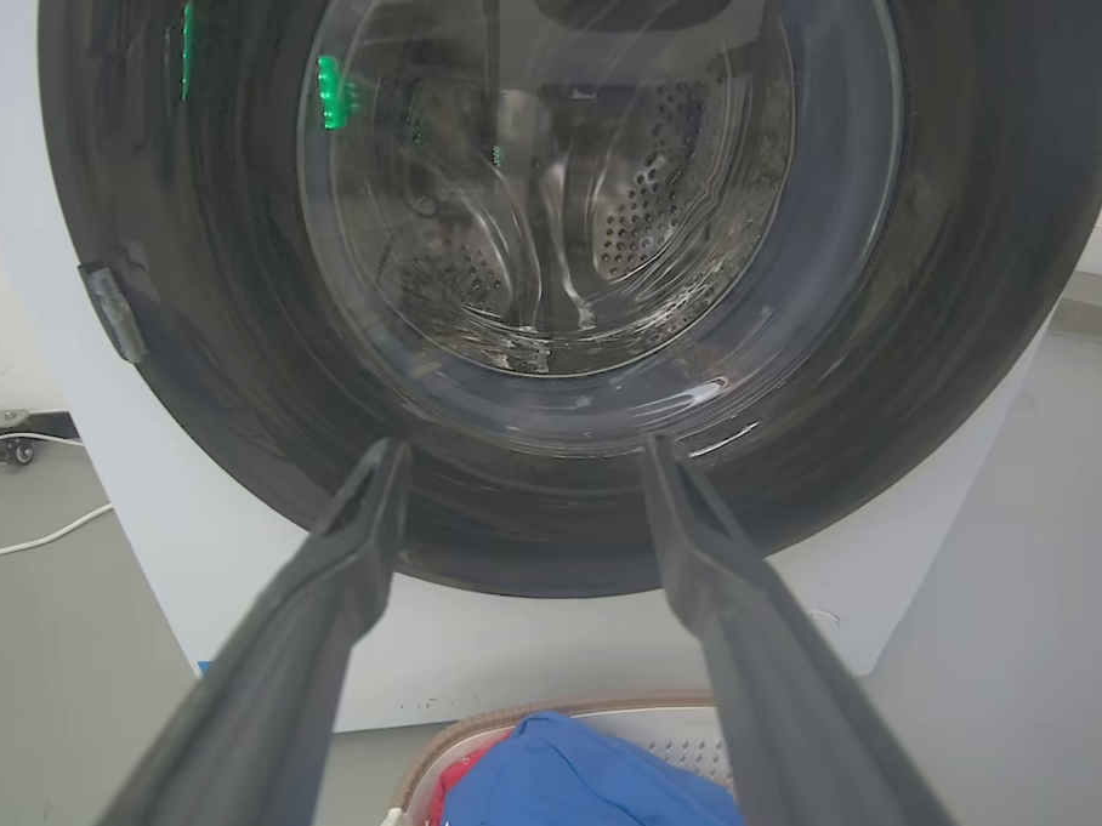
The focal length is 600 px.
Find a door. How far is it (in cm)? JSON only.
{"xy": [248, 399], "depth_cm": 31.0}
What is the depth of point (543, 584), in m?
0.39
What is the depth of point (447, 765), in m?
0.41
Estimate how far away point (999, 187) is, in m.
0.28
